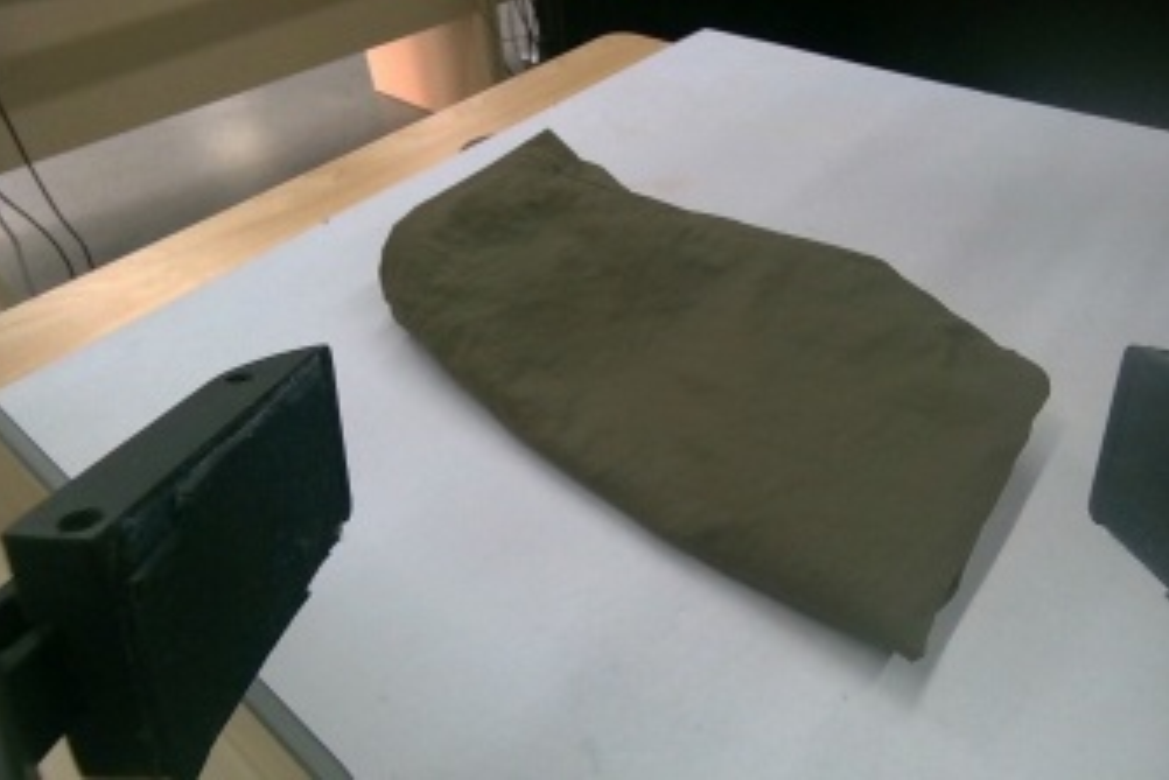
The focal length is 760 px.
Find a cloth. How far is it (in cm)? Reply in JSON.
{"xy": [701, 351], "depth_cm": 31.3}
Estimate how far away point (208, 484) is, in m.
0.063
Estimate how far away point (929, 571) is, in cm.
23.8
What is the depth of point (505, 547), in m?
0.276
